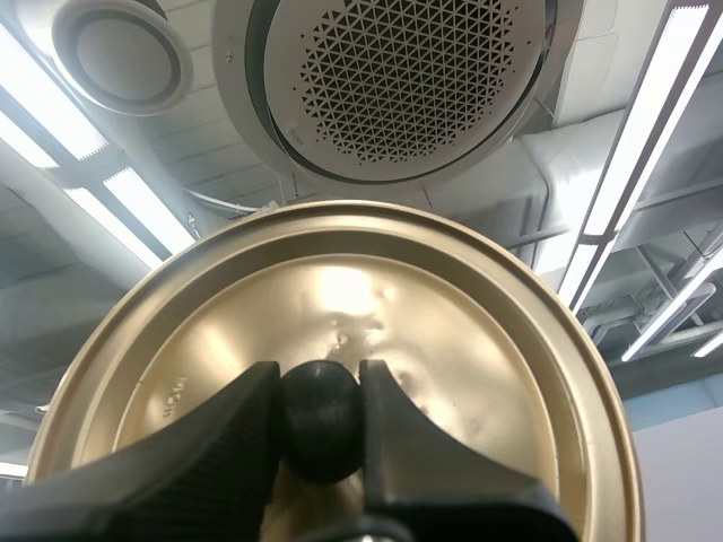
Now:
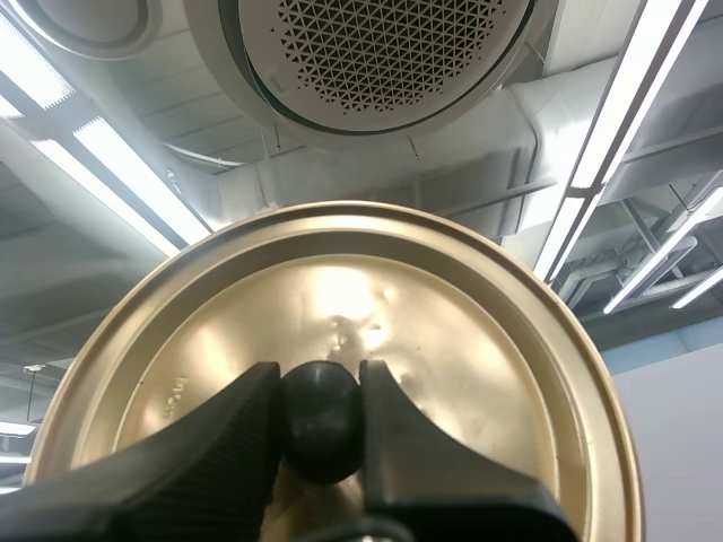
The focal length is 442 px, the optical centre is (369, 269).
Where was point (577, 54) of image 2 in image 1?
[586, 107]
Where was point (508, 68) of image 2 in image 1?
[519, 121]
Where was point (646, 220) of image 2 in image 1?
[662, 267]
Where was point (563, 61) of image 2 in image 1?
[572, 113]
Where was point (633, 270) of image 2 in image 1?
[650, 317]
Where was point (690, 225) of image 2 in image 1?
[708, 271]
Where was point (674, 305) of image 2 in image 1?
[696, 353]
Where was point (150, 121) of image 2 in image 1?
[174, 169]
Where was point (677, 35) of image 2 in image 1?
[681, 92]
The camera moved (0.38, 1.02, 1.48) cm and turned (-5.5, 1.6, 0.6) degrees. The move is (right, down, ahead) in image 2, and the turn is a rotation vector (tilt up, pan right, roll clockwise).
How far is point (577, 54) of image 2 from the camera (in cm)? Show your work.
In image 1: (586, 107)
Lens distortion: small
Corrected for the turn = (586, 107) rotated by (5.5, -1.6, -0.6) degrees = (577, 57)
Disparity in y = 57 - 54 = 3 px, too small to triangulate
Depth ≈ 193.2 cm
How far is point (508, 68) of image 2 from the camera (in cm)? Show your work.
In image 1: (519, 121)
Lens distortion: small
Corrected for the turn = (519, 121) rotated by (5.5, -1.6, -0.6) degrees = (509, 72)
Disparity in y = 72 - 68 = 4 px, too small to triangulate
Depth ≈ 134.4 cm
